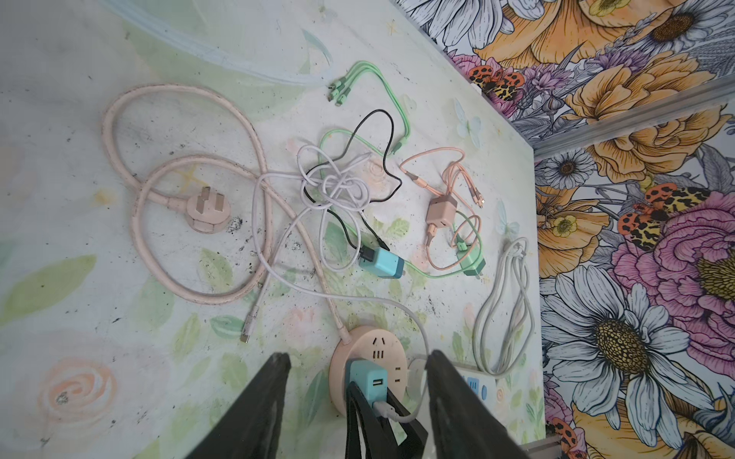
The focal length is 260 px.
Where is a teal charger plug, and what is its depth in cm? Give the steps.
Location: (381, 262)
Edge pixels: (359, 254), (402, 271)
Apparent size = sqrt((402 - 359)^2 + (271 - 254)^2) = 46 px
Real size ≈ 6.2 cm
Depth = focal length * real size / apparent size = 260 * 6.2 / 46 = 35.0 cm
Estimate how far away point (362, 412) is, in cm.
23.8
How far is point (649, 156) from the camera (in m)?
0.627
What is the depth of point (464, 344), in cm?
45.8
